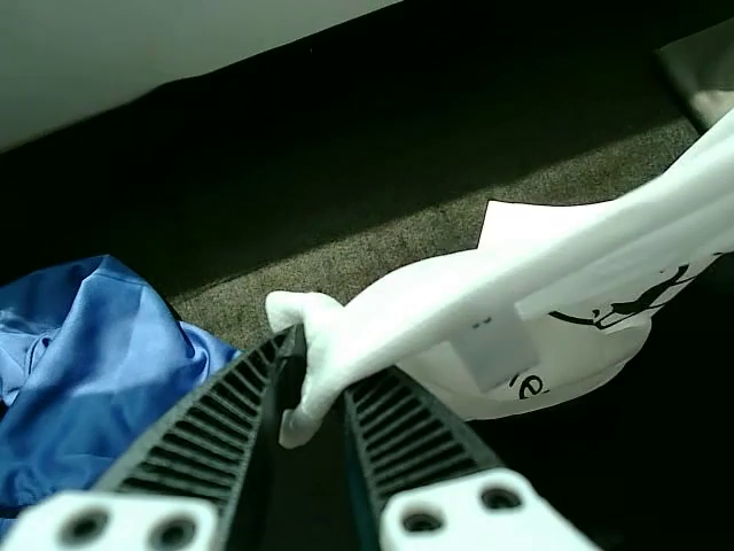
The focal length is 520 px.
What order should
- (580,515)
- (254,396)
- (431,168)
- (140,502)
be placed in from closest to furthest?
(140,502) → (254,396) → (580,515) → (431,168)

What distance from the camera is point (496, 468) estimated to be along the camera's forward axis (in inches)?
3.32

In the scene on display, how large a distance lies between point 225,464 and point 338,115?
0.44 meters

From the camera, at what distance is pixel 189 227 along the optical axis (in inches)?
18.46

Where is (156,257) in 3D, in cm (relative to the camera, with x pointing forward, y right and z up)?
(46.3, -17.5, 0.9)

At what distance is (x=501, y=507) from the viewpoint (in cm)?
7.8

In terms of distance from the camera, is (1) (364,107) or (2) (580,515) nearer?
(2) (580,515)

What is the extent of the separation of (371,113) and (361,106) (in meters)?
0.01

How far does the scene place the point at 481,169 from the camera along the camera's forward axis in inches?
17.07

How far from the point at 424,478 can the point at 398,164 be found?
0.39 metres

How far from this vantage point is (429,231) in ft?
1.38

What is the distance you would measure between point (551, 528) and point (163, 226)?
45.6cm

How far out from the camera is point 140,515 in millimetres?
71

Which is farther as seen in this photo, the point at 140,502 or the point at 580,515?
the point at 580,515

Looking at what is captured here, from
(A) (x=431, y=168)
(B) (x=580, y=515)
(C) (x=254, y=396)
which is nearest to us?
(C) (x=254, y=396)

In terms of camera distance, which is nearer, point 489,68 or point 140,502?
point 140,502

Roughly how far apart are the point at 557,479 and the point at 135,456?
0.32 m

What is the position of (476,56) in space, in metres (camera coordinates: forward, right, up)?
(0.482, 0.112, 0.194)

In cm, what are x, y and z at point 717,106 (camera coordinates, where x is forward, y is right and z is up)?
(40.8, 28.4, 12.7)

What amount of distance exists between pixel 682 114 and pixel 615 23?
0.11 meters

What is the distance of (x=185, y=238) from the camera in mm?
465

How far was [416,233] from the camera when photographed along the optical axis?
0.42 m

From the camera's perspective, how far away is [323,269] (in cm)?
42.6
